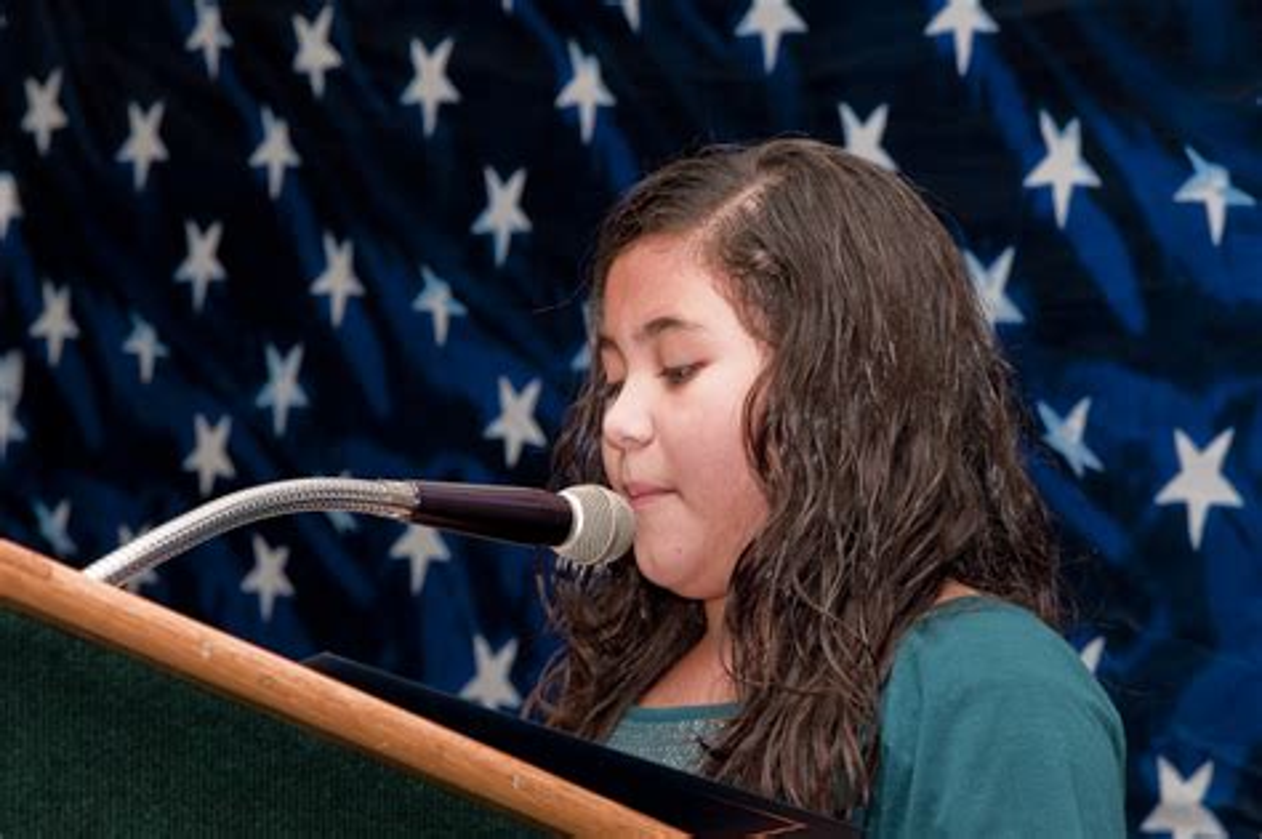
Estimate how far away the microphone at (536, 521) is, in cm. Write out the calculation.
Edge pixels: (411, 519), (634, 524)
Real size parallel to the image plane ~ 9.5 cm
Apparent size = sqrt((634 - 411)**2 + (524 - 519)**2) = 223 px
Focal length ~ 6750 px
Distance from the camera = focal length * real size / apparent size = 6750 * 9.5 / 223 = 287.6 cm
